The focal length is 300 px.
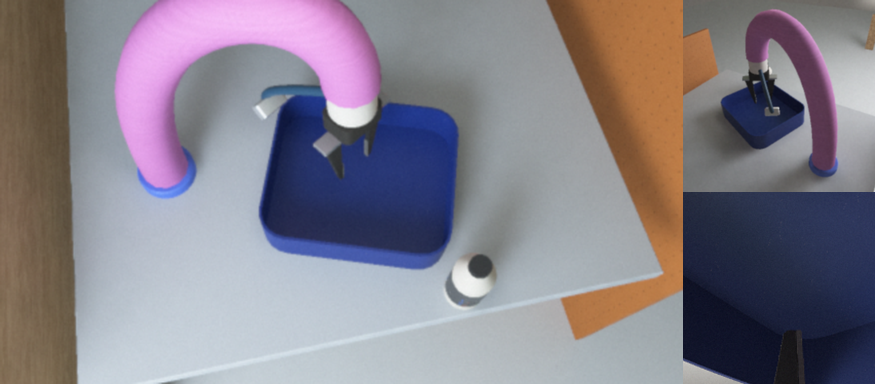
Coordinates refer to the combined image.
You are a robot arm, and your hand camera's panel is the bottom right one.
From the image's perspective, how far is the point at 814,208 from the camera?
17.0 cm

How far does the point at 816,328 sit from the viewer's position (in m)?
0.299

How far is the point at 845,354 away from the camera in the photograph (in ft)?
0.950

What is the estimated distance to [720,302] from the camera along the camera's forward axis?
0.813 ft

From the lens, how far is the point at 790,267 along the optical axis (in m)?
0.215

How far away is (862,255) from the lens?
205 millimetres

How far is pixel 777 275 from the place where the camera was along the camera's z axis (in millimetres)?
223

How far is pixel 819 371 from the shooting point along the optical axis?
296 millimetres

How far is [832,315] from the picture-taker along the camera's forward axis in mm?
276
